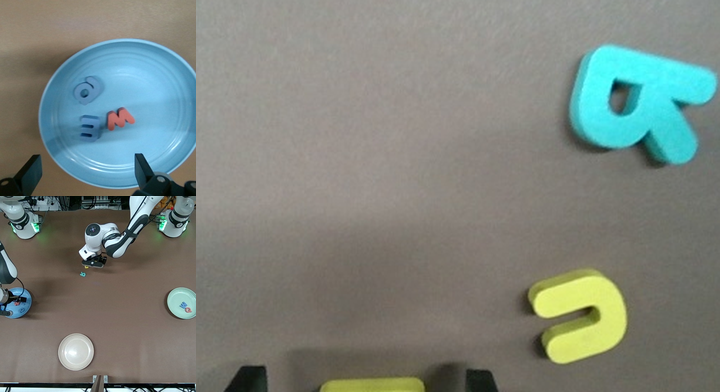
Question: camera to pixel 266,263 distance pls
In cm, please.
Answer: approximately 15.3 centimeters

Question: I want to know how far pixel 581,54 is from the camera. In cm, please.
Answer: approximately 15.2 centimeters

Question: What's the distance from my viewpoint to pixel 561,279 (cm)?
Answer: approximately 16.0 centimeters

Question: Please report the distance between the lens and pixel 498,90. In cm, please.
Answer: approximately 15.1 centimeters

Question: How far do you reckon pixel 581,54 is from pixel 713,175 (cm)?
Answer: approximately 5.1 centimeters

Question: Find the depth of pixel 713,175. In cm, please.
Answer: approximately 16.2 centimeters

